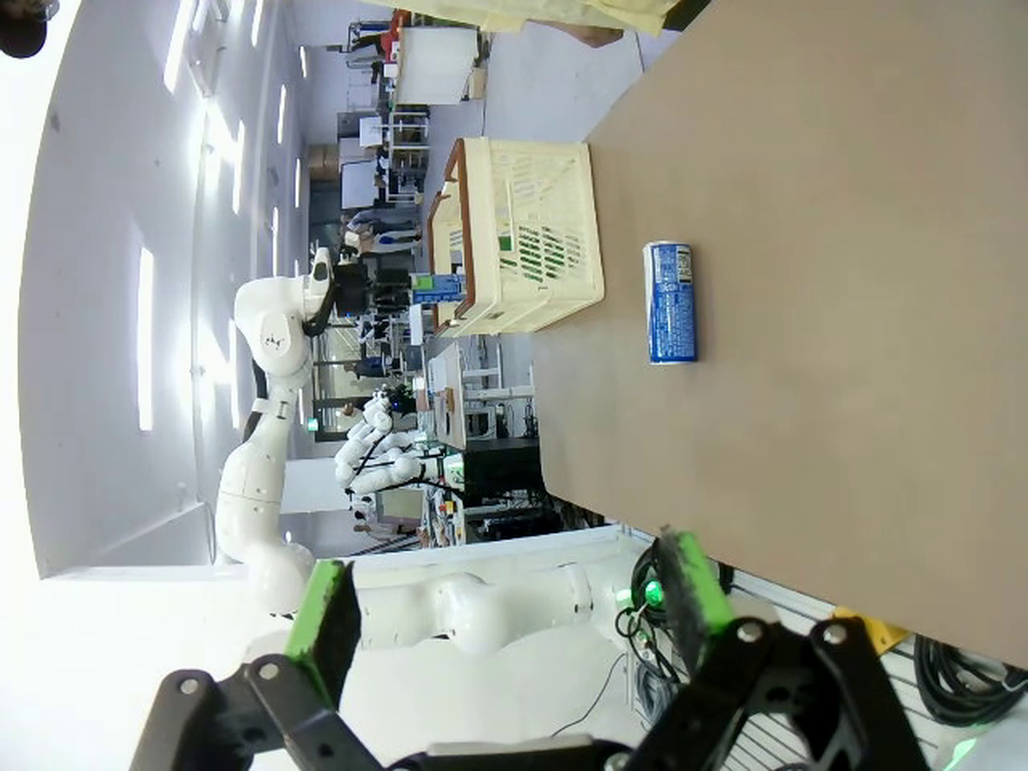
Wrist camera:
Tell me which of the can at (665,257) and the basket sits nearer to the lens. Reply in plain English.
The can is closest.
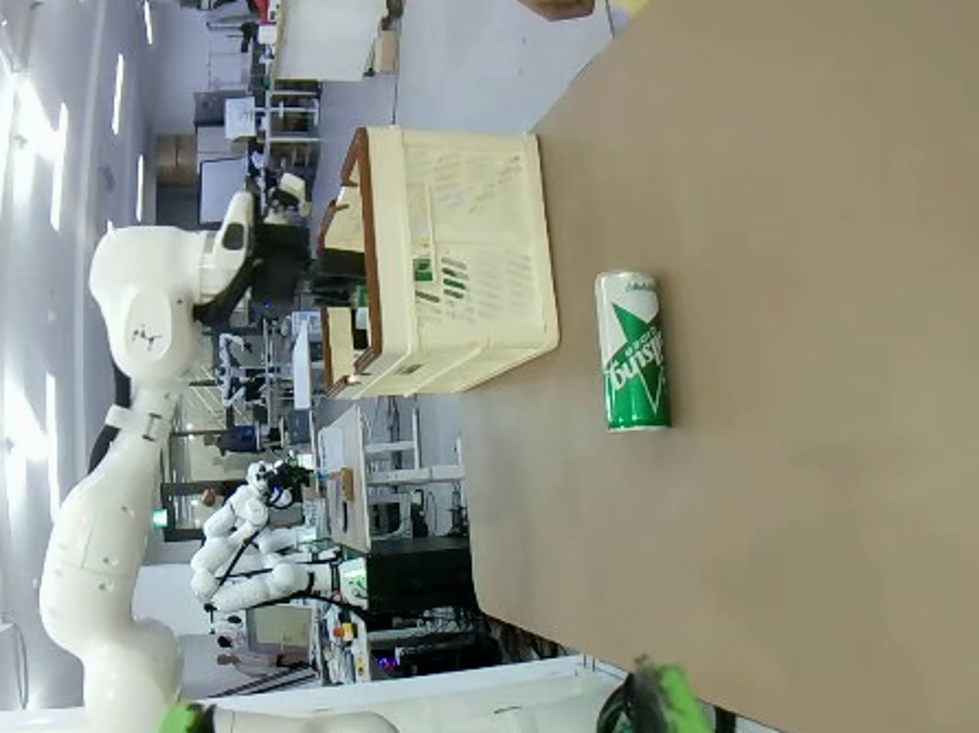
Tell me which of the basket and the can sits nearer to the lens. Reply in plain English.
The can is closest.
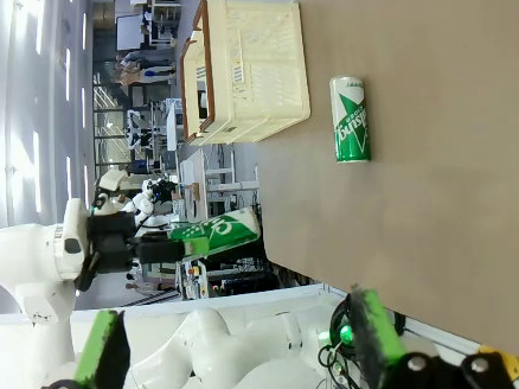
Tell me which of the basket and the can sits nearer to the lens. Reply in plain English.
The can is closest.
